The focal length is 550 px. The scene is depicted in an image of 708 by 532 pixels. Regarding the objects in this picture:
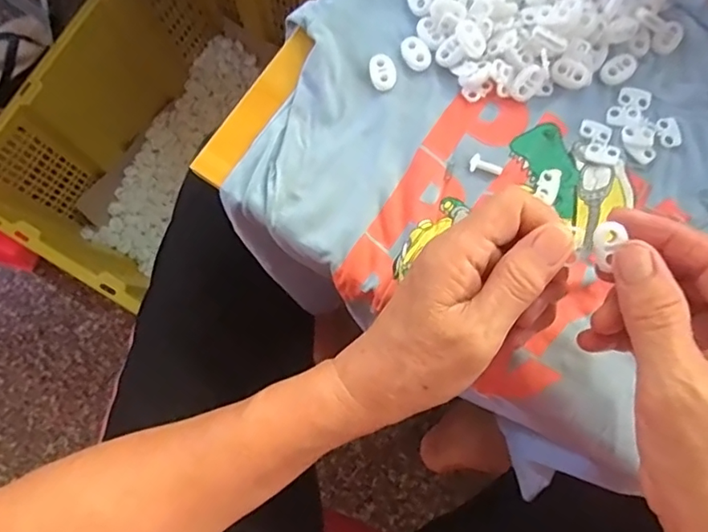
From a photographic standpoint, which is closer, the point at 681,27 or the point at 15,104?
the point at 681,27

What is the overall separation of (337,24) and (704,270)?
246 millimetres

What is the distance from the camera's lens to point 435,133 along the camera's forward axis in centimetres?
33.6

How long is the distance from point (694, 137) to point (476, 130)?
5.09 inches

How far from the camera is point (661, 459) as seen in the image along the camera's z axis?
0.216 meters

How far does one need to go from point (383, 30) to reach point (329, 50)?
37 millimetres

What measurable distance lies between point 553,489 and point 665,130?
0.267 meters

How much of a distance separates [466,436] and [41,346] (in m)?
0.643

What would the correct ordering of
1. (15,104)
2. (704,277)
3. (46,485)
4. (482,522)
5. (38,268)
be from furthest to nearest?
(38,268)
(15,104)
(482,522)
(46,485)
(704,277)

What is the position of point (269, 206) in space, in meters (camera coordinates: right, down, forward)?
(-0.050, -0.035, 0.328)

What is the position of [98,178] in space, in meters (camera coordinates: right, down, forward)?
(-0.388, -0.132, 0.838)

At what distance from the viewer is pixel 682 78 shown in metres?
0.339

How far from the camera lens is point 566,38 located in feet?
1.085

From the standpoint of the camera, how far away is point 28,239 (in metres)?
0.636

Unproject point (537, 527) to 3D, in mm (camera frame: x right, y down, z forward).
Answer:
(137, 195, 414)

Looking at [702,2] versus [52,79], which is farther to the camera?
[52,79]

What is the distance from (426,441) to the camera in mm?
762

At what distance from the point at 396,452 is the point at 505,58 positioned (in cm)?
63.1

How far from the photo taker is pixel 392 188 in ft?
1.082

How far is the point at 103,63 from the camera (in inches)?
29.32

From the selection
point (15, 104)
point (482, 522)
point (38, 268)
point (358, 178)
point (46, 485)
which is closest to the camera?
point (46, 485)

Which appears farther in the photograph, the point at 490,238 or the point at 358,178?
the point at 358,178

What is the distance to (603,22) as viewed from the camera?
33.1 centimetres
